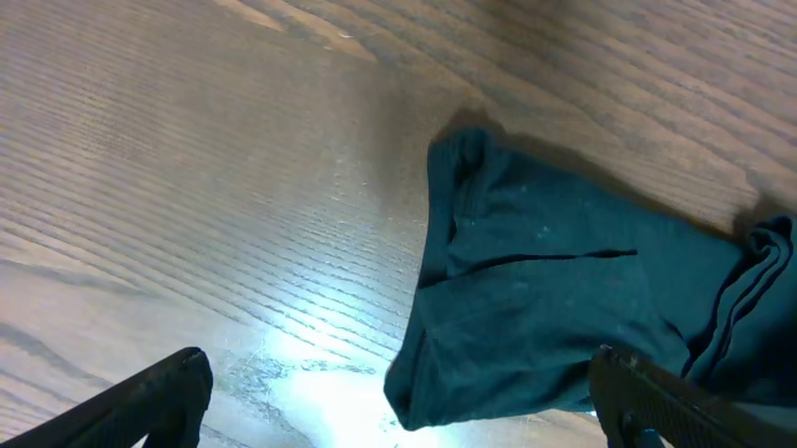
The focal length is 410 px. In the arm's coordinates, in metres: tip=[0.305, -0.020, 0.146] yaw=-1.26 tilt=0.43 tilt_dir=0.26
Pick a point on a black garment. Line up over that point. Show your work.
Black garment: pixel (563, 271)
Spot straight below the gripper: (394, 272)
Error right in the image ≈ 0.102 m
Error up in the image ≈ 0.002 m
Image right, in the arm's axes = (cos(yaw), sin(yaw)) = (cos(-1.26), sin(-1.26)) = (0.306, -0.952)
Image up, in the arm's axes = (-sin(yaw), cos(yaw)) = (0.952, 0.306)
Move = error right × image right + error up × image up = 0.102 × (0.306, -0.952) + 0.002 × (0.952, 0.306) = (0.033, -0.096) m
New position = tip + move = (0.305, -0.020) + (0.033, -0.096) = (0.338, -0.116) m
Distance to move = √(0.033² + (-0.096)²) = 0.102 m
Lined up before the move (within 0.02 m)? 0.102 ≥ 0.02, so no
